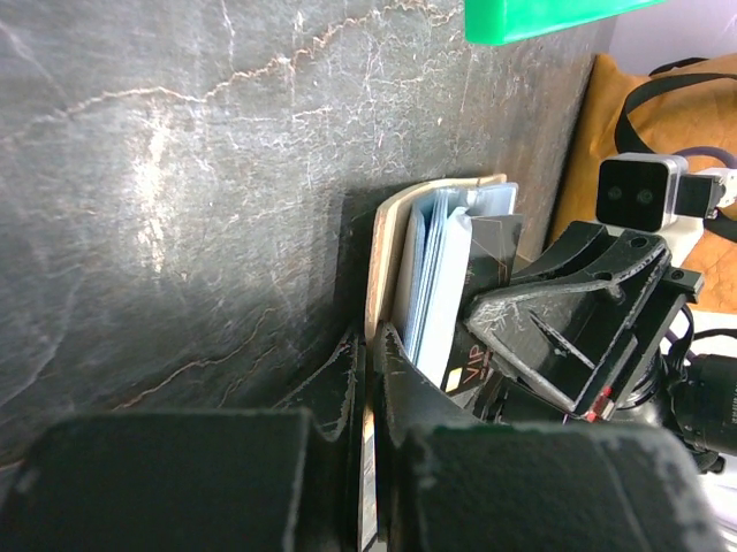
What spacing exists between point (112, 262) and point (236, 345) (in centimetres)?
3.7

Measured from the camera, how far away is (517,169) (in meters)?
0.311

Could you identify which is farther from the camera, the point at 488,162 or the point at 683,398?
the point at 683,398

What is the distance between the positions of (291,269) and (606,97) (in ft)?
1.682

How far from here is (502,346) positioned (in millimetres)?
191

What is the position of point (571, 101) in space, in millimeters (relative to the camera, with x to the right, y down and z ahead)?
(196, -176, 447)

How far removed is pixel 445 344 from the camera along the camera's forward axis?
0.567ft

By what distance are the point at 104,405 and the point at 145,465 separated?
2.09 inches

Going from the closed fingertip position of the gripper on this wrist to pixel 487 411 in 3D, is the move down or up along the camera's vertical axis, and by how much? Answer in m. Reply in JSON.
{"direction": "down", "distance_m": 0.117}

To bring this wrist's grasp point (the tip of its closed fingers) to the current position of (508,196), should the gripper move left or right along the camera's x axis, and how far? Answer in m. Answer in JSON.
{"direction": "right", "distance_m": 0.066}

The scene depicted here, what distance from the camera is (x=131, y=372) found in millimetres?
78

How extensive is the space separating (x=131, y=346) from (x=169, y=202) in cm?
2.5

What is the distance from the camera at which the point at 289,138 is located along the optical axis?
9.7 cm

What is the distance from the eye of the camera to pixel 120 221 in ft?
0.225

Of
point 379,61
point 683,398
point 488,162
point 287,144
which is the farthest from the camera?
point 683,398

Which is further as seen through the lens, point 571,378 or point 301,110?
point 571,378

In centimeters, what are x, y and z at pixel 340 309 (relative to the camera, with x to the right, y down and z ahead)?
(-1.1, 1.0, 14.0)

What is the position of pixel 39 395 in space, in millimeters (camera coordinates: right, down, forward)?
(-49, 17, 65)

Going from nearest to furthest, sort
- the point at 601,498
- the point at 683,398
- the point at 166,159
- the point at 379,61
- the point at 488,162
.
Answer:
1. the point at 601,498
2. the point at 166,159
3. the point at 379,61
4. the point at 488,162
5. the point at 683,398

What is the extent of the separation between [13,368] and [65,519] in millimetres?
43

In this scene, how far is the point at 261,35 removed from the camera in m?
0.082

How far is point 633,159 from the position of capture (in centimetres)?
26.5

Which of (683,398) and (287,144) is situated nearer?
(287,144)

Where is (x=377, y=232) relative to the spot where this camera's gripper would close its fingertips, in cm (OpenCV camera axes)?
(0.3, -3.3, -1.6)

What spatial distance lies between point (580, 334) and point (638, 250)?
0.052 metres

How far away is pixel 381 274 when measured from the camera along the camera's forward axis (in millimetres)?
138

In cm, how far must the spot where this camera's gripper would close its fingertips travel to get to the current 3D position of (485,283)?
6.7
